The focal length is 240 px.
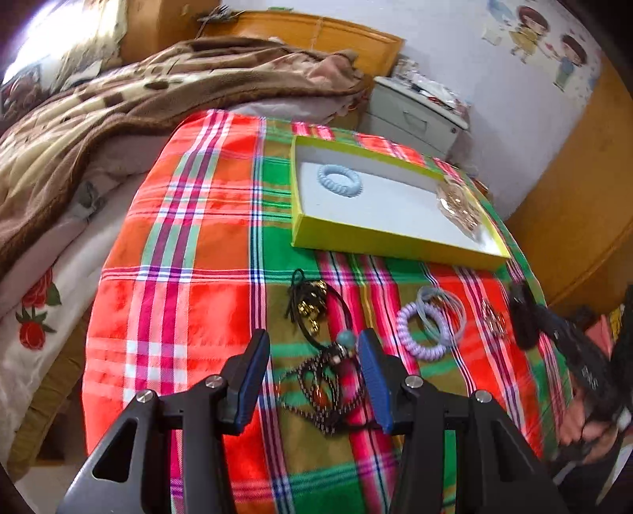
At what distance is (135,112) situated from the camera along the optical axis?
0.286m

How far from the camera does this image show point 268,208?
0.214 m

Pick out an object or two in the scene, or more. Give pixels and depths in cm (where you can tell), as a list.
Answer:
- lilac coil (425,332): 18.2 cm
- beaded necklace (328,386)

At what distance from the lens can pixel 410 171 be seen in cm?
30.3

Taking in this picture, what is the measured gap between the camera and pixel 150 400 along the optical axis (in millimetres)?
61

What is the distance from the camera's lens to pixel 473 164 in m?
0.972

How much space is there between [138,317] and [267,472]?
123 mm

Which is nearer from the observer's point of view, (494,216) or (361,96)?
(494,216)

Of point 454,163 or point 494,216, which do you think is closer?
point 494,216

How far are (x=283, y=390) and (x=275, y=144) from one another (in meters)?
0.284

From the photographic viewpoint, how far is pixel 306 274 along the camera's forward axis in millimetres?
182

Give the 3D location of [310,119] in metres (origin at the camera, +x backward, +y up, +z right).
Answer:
(-0.587, 0.427, -0.007)

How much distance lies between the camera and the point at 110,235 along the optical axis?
0.277 metres

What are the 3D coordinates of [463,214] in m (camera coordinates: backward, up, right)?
(-0.277, 0.078, 0.202)

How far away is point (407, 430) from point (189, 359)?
12.1 cm

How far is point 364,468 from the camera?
11.2 cm

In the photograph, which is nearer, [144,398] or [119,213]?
[144,398]

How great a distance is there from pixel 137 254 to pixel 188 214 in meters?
0.057
